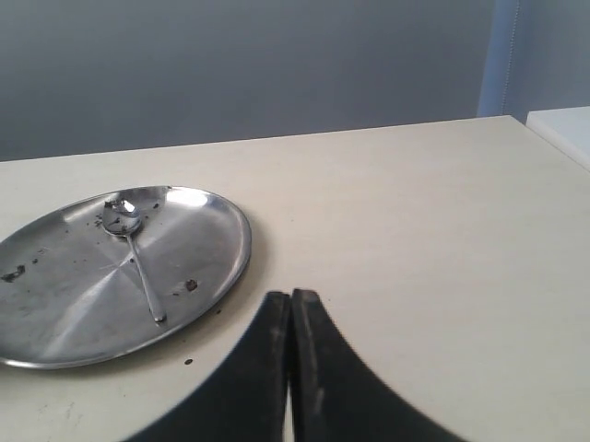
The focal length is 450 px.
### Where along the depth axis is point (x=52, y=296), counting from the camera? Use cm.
Estimated at 41.7 cm.

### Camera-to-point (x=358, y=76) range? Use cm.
92.7 cm, roughly.

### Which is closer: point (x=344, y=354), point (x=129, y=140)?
The nearer one is point (x=344, y=354).

